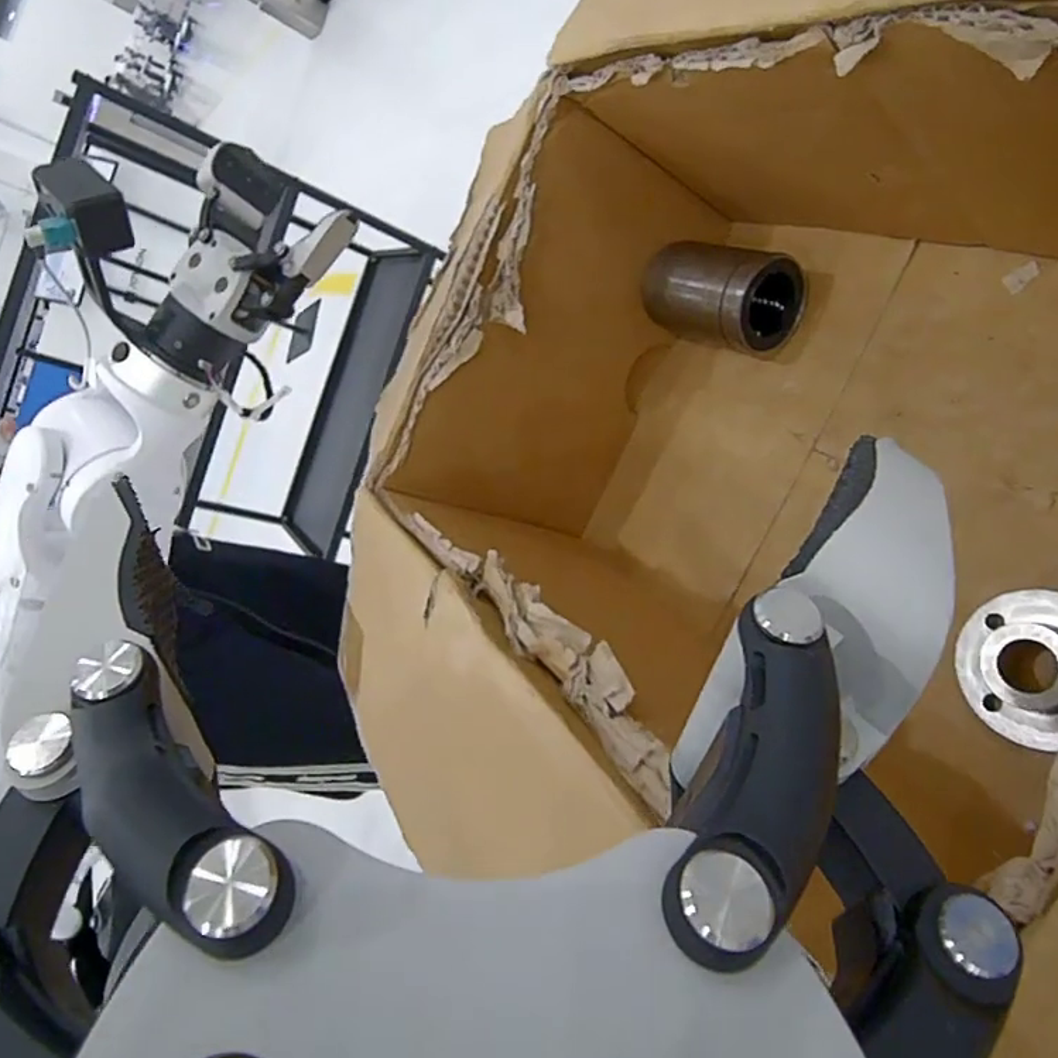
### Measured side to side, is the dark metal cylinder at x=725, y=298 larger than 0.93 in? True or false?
True

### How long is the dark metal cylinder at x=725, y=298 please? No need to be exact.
4 in

